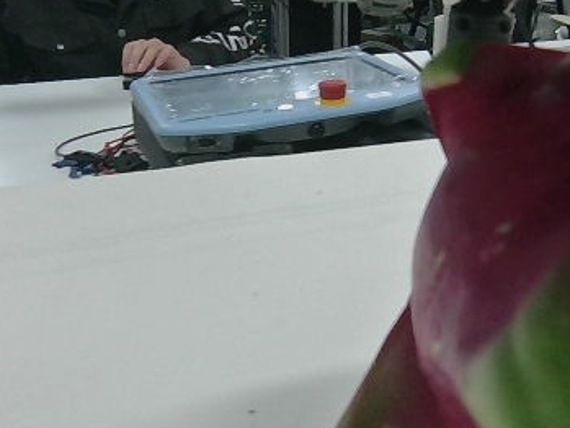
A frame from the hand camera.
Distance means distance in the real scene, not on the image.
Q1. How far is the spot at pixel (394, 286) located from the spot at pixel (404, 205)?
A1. Somewhere around 121 mm.

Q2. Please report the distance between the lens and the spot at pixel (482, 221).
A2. 115 mm or so.

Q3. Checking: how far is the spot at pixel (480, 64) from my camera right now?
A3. Close to 132 mm.

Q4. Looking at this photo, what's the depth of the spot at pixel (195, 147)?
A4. That's 723 mm.

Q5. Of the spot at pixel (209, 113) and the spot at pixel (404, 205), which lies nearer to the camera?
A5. Should be the spot at pixel (404, 205).

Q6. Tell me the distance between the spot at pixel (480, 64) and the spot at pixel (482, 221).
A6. Looks like 33 mm.

